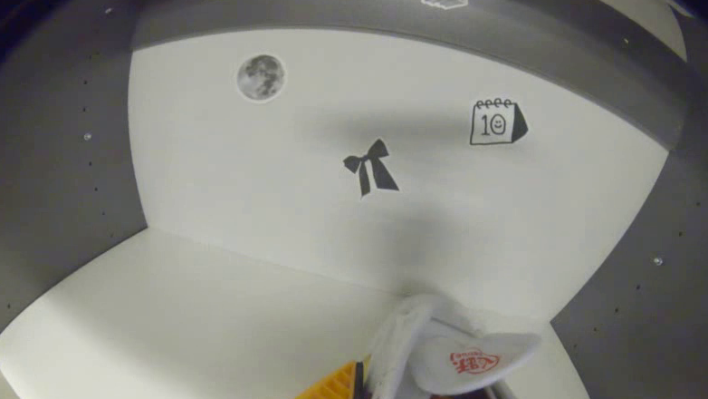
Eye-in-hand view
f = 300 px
I'd like the distance from the camera to point 399,69. Report lengths in centimetres. Format: JSON
=> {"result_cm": 17.9}
Point 494,326 and point 246,377: which of them is farther from the lens? Format: JSON
=> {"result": "point 494,326"}
What distance is point 528,299 from the camera at (centimetres)? Format: JSON
=> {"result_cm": 23.9}
Tell me if point 483,210 is beyond 30cm from the camera. Format: JSON
=> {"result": false}
In this picture, how far from the camera is point 224,338 (centimetres)? Format: JSON
=> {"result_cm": 17.0}
